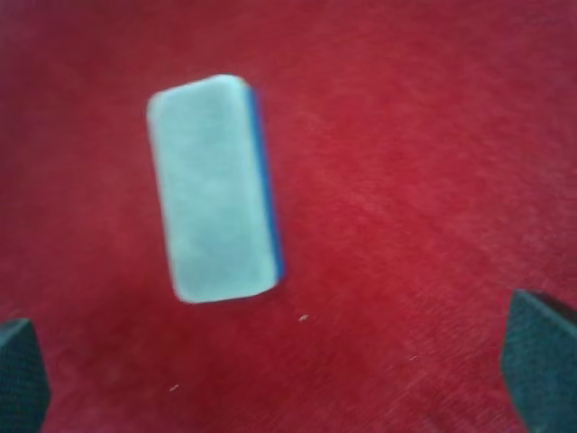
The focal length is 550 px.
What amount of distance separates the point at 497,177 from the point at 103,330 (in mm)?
240

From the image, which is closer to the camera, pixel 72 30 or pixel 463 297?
pixel 463 297

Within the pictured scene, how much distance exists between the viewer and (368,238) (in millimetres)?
282

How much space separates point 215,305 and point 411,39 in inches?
6.83

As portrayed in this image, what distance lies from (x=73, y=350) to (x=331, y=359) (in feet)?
0.540

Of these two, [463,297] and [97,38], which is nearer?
[463,297]

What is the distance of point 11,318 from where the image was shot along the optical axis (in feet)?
1.176

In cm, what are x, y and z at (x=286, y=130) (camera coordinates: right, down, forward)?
(-0.4, -5.2, 29.2)

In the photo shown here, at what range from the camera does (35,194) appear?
1.136 ft

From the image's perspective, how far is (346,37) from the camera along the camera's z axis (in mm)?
278

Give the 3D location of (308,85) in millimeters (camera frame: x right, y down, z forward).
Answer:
(7, -74, 286)

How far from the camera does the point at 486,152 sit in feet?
0.857

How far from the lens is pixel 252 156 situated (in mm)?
273

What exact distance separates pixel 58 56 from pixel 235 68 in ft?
0.383

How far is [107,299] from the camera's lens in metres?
0.334

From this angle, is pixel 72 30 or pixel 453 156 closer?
pixel 453 156

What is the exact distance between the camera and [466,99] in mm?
263

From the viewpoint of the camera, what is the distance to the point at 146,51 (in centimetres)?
31.5

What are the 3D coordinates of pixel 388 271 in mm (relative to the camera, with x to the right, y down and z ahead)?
(47, 22, 280)

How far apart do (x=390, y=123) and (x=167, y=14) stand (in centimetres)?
14.0

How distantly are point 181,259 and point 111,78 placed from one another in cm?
12.0
